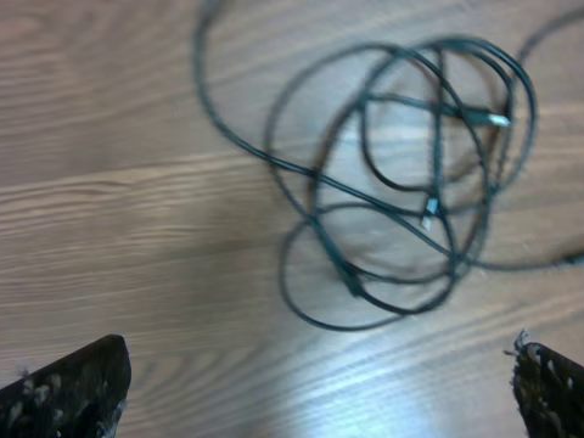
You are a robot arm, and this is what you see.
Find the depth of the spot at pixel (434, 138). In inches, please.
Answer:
12.2 in
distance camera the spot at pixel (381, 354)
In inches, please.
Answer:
13.2 in
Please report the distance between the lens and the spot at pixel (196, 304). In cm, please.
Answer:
33.8 cm
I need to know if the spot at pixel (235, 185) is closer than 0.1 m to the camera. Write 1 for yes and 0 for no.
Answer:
0
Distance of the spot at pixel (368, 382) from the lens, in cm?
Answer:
33.8 cm
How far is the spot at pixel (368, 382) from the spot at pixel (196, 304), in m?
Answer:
0.161 m
